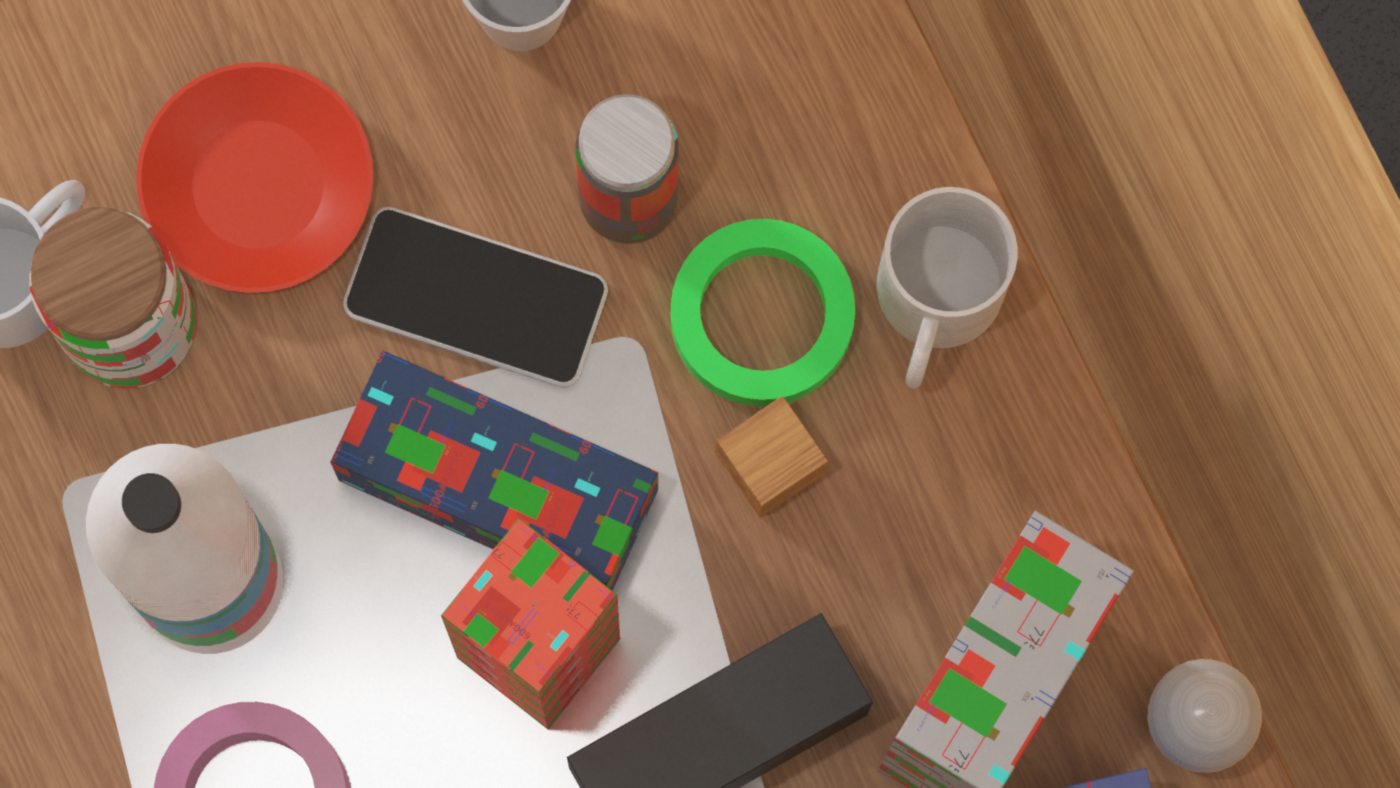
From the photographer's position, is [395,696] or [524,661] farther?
[395,696]

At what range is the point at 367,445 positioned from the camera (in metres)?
2.517

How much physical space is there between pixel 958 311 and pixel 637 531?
9.25 inches

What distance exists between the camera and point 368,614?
257.1cm

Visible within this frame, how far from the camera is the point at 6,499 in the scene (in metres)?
2.582

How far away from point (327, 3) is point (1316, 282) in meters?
0.678

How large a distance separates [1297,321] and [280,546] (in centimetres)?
62.9

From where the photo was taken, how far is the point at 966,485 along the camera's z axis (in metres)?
2.589

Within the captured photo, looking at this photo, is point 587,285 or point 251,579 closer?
point 251,579

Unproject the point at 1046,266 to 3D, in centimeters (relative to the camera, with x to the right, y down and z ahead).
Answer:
(24.6, -9.0, 304.7)

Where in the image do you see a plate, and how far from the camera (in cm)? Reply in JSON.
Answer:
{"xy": [255, 177], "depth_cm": 261.5}

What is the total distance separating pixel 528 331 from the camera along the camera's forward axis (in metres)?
2.594

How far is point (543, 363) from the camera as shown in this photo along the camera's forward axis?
2591 millimetres

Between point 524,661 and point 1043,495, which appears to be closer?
point 524,661

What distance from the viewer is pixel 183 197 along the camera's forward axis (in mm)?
2609

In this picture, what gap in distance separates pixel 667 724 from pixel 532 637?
0.497ft

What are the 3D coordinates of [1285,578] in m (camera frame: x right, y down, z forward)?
(0.372, 0.117, 2.725)

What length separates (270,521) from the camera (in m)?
2.580
